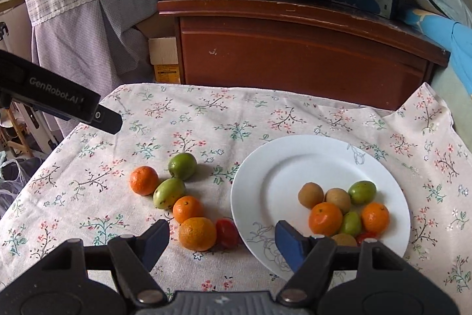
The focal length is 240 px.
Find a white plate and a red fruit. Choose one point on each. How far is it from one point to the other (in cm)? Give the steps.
White plate: pixel (290, 170), depth ~ 27.7 cm
Red fruit: pixel (226, 233), depth ~ 21.0 cm
Gap in the image plane ~ 9.3 cm
Depth gap = 27.7 - 21.0 = 6.7 cm
Total distance = sqrt(gap in the image plane**2 + depth gap**2) = sqrt(9.3**2 + 6.7**2) = 11.5 cm
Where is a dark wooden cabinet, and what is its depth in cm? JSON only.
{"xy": [290, 44], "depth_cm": 33.8}
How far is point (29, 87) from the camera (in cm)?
9.8
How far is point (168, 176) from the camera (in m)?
0.282
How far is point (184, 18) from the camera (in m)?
0.357
